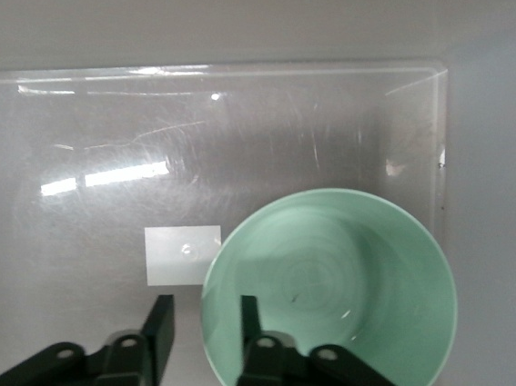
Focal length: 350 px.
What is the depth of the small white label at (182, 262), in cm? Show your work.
True size ≈ 3.5 cm
Edges: (182, 226), (183, 284)
Size in pixels = √((183 - 182)² + (284 - 226)²) = 58 px
Depth = focal length × true size / size in pixels = 350 × 3.5 / 58 = 21.1 cm
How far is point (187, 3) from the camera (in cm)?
17.3
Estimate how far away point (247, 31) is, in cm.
18.1
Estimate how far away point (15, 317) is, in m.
0.215
